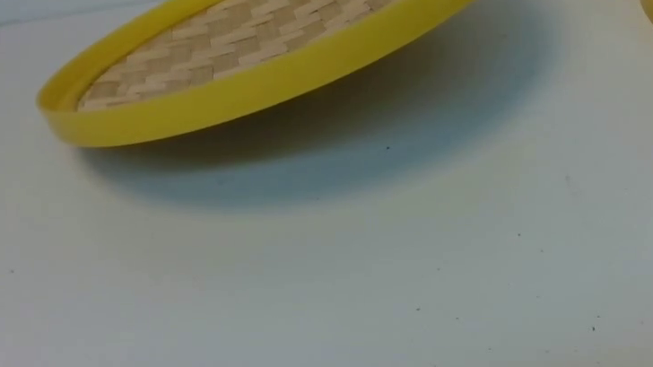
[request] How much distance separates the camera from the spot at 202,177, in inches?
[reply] 15.9 in
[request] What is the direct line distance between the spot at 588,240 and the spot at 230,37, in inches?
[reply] 10.1 in
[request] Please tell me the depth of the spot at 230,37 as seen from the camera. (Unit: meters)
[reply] 0.492 m
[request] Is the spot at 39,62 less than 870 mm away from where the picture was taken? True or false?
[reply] True
